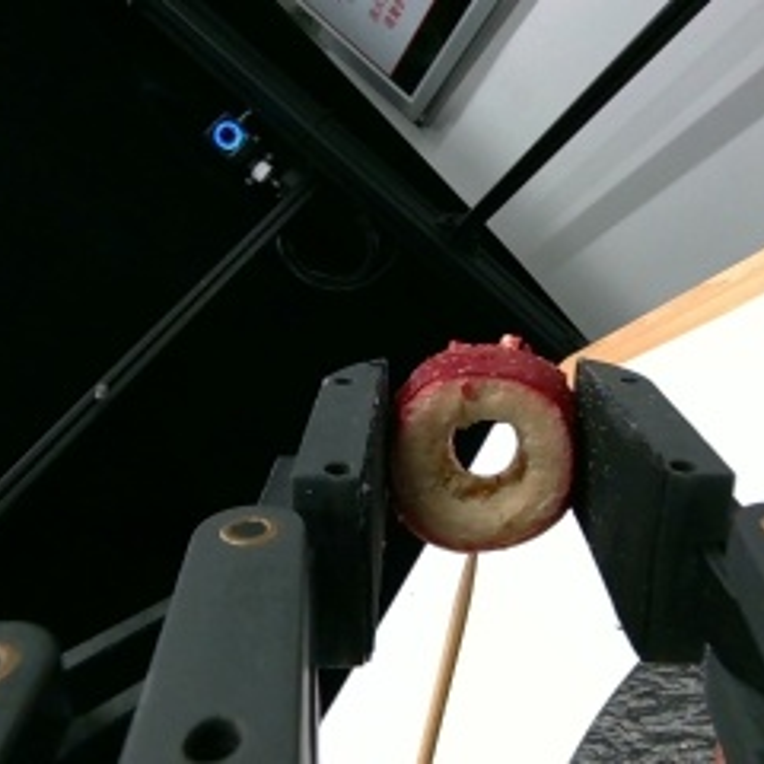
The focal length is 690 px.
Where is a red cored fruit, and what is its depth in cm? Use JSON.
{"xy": [482, 383], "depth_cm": 9.4}
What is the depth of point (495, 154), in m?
1.528
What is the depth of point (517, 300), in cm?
149.8
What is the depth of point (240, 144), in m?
1.394
